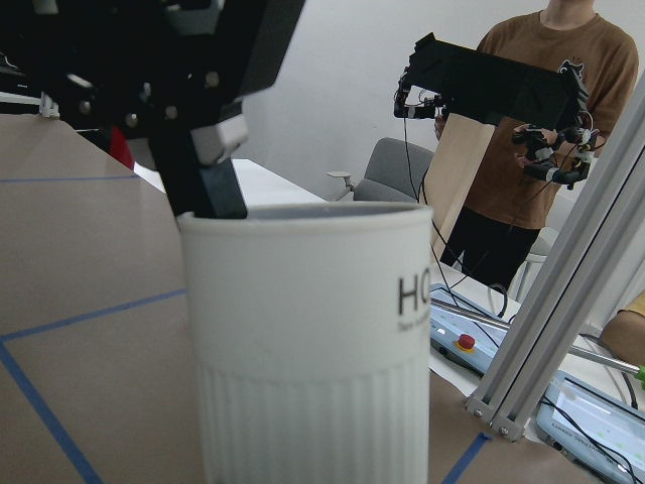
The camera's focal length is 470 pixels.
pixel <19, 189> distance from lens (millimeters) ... 780
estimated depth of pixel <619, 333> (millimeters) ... 1099
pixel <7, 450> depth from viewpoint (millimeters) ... 366
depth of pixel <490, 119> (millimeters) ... 1132
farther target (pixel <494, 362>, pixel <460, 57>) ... pixel <460, 57>
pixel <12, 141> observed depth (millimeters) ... 964
